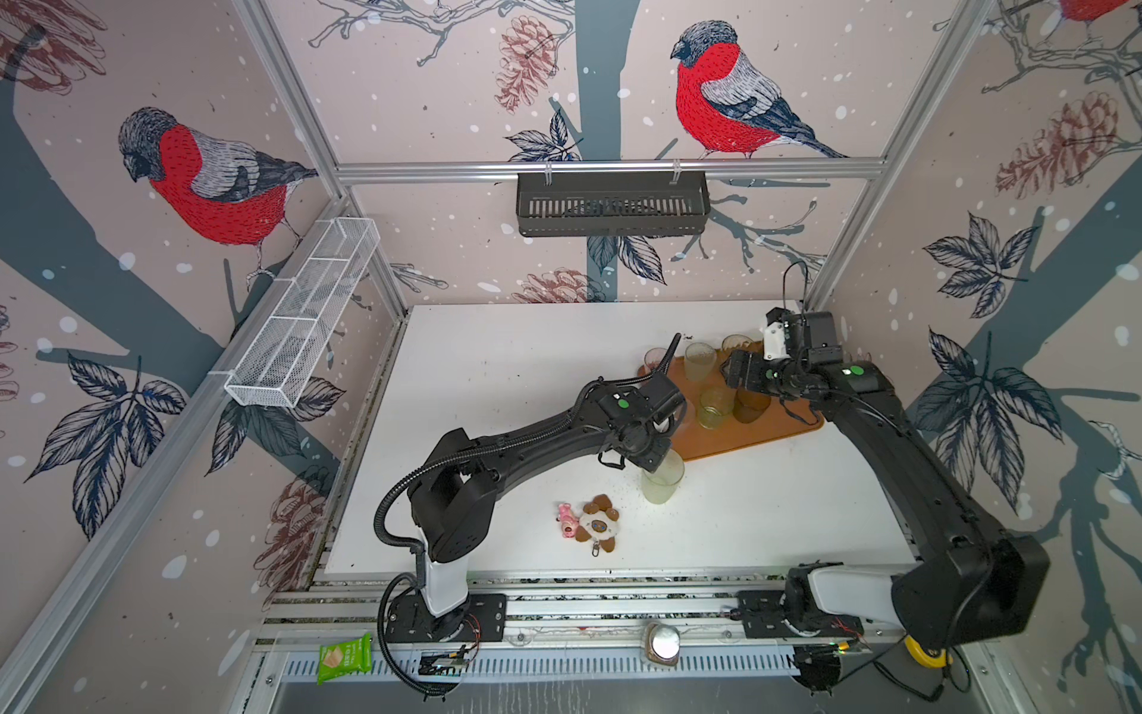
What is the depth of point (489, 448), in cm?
48.7
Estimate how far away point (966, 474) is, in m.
0.758
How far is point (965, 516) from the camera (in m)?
0.419
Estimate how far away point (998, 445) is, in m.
0.694
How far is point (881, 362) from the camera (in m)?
0.983
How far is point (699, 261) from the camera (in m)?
1.170
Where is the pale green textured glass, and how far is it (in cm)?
(699, 357), 105.8 cm
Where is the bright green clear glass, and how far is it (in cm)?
(715, 406), 99.3 cm
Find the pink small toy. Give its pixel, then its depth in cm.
(569, 522), 81.4 cm
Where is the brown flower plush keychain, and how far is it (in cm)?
(598, 519), 82.6 cm
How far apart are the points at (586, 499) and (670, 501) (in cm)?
16.8
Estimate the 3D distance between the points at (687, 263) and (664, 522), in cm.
66.3
